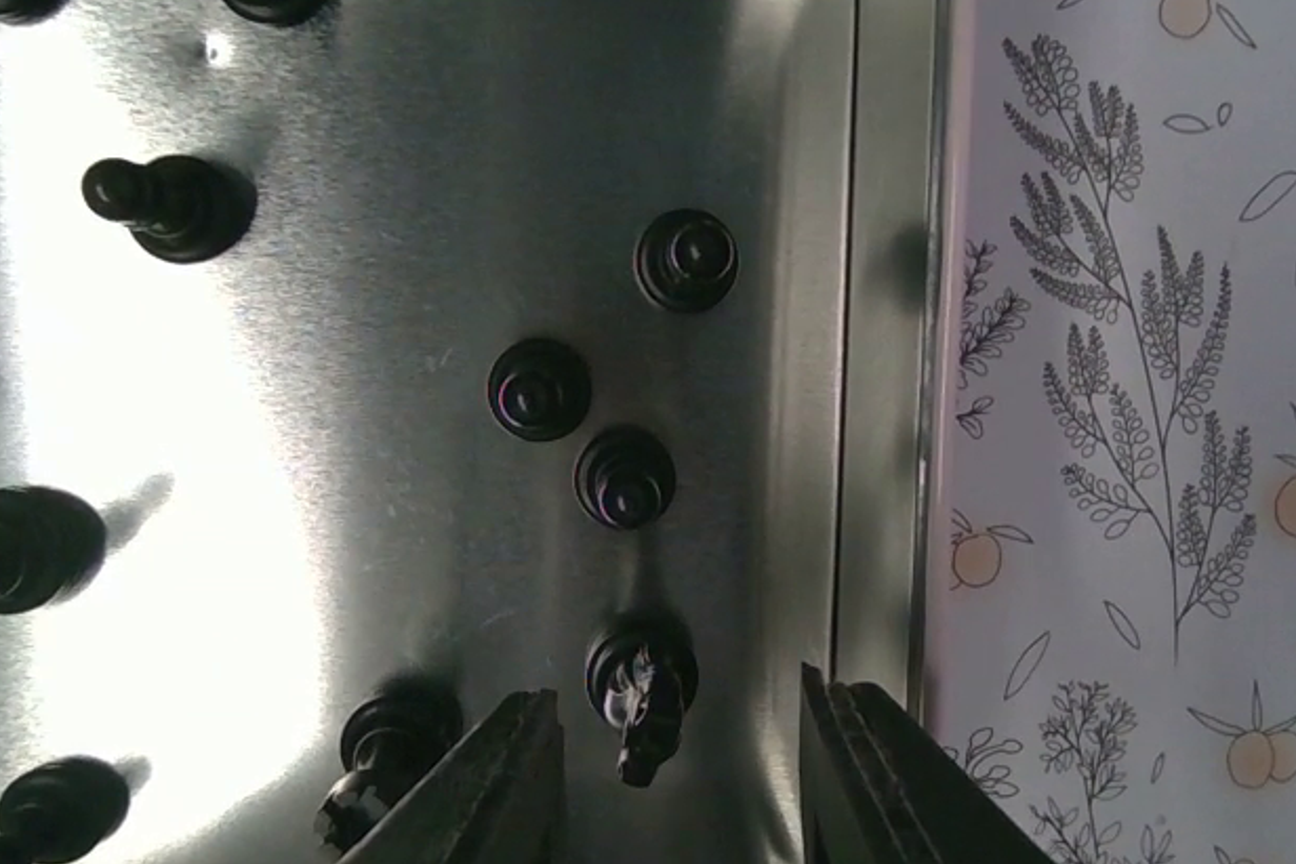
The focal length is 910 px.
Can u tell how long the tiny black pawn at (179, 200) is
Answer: 0.02 m
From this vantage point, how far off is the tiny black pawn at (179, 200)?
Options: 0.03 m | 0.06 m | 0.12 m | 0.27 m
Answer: 0.12 m
